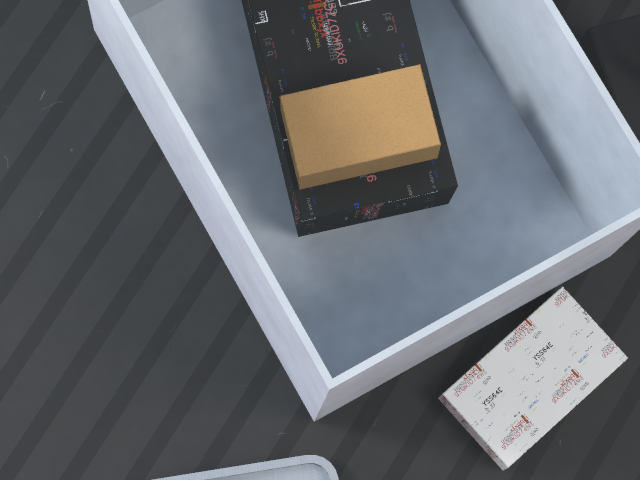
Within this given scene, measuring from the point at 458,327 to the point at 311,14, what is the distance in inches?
12.23

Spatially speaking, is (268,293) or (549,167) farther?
(549,167)

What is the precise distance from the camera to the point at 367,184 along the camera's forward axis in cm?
146.1

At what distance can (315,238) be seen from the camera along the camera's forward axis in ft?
4.98

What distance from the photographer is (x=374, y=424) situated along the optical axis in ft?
4.88

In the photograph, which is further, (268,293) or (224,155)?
(224,155)

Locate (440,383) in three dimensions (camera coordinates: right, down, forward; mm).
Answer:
(104, 124, 1500)

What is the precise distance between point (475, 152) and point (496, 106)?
0.05m

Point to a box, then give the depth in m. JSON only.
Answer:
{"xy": [533, 378], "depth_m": 1.474}

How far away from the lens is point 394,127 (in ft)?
4.66

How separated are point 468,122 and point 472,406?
0.847 ft

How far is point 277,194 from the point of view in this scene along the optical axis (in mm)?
1524

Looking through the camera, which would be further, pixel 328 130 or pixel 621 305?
pixel 621 305

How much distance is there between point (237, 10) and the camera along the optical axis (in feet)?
5.11

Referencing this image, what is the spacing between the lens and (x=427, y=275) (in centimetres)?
151.6

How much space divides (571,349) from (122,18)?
1.561 feet

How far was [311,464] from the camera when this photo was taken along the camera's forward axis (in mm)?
1476

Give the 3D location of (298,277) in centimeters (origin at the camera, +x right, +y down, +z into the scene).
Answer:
(-1.9, 3.3, 150.9)
